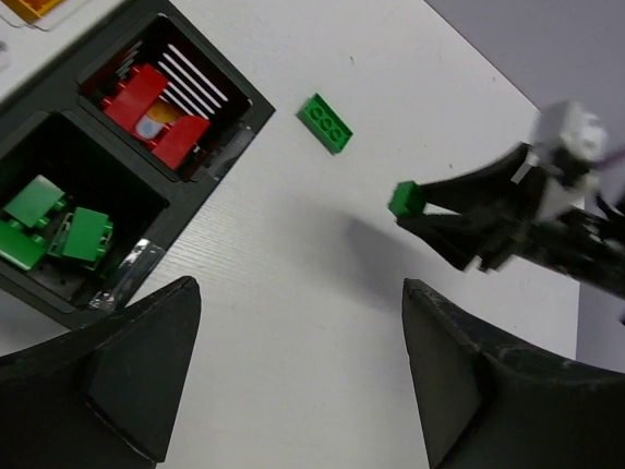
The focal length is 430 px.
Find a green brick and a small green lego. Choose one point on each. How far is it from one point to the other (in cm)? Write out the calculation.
Green brick: at (23, 251), depth: about 25.8 cm
Small green lego: at (40, 197), depth: about 27.6 cm
Difference in the image plane: about 3.4 cm
Depth difference = 27.6 - 25.8 = 1.8 cm
Total distance = sqrt(difference in the image plane^2 + depth difference^2) = sqrt(3.4^2 + 1.8^2) = 3.8 cm
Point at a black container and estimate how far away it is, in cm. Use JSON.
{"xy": [52, 131], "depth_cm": 24.2}
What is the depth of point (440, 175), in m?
0.592
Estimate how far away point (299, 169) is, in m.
0.462
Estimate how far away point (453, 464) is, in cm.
9.4
